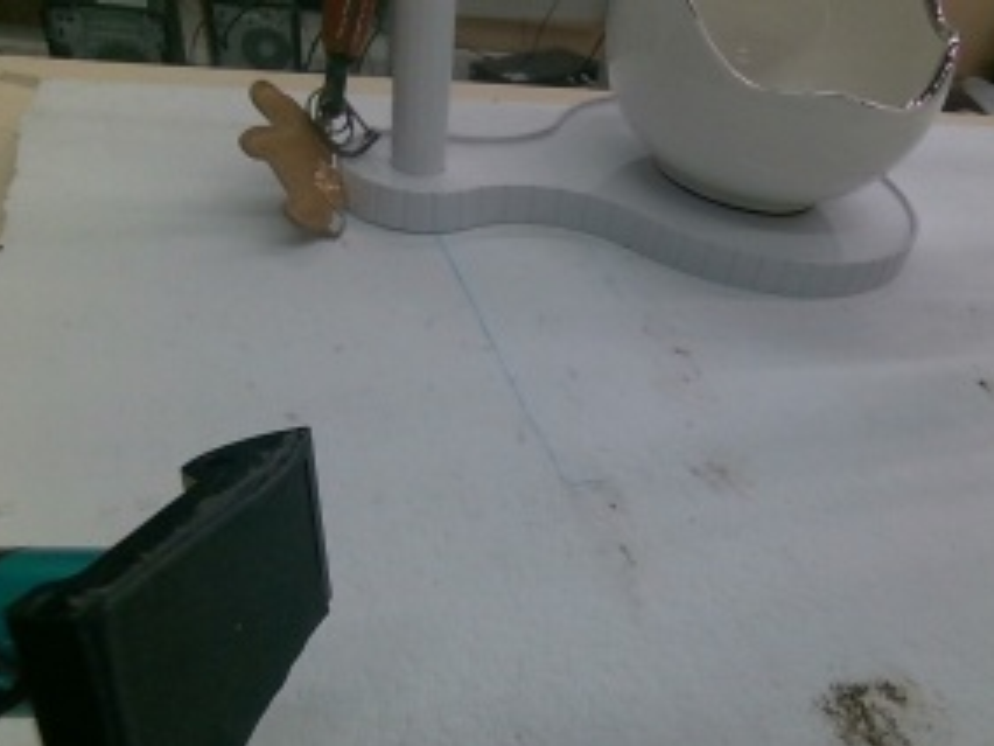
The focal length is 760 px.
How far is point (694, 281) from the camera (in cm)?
28.9
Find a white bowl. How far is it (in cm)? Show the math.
Position in the image: (778, 96)
Opposite edges: (621, 106), (939, 106)
Size in the image = 939 - 621 = 318 px
Real size: about 11.7 cm
Depth = focal length * real size / size in the image = 760 * 11.7 / 318 = 28.0 cm
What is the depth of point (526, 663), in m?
0.157
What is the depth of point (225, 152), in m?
0.293
